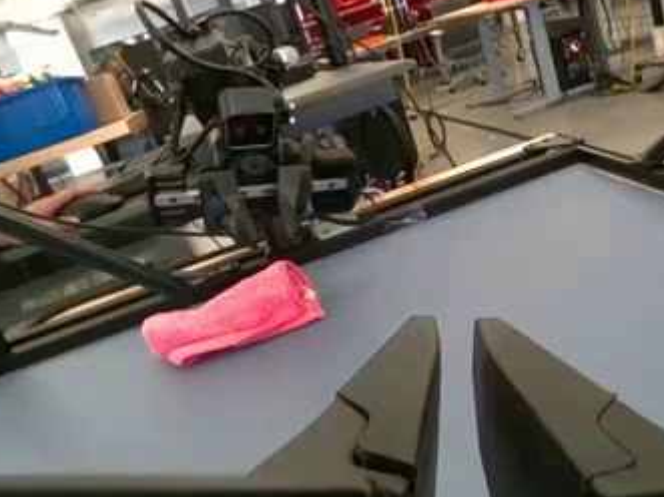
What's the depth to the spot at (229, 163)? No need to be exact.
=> 0.58 m.
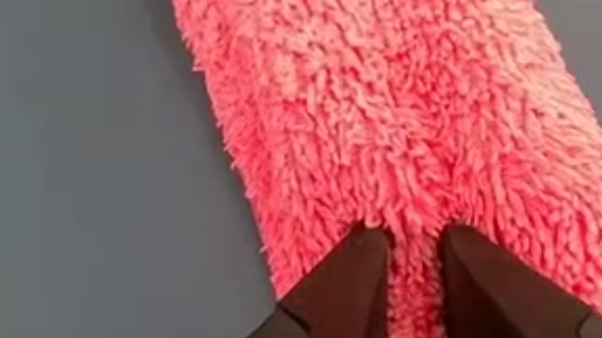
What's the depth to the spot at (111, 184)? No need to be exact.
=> 0.12 m.
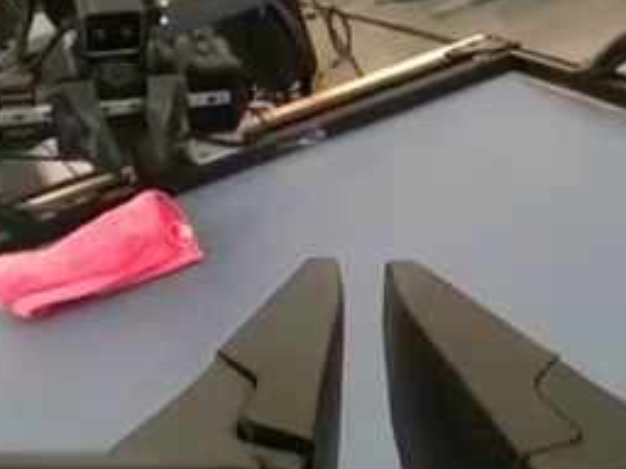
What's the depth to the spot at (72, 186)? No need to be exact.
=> 0.75 m.
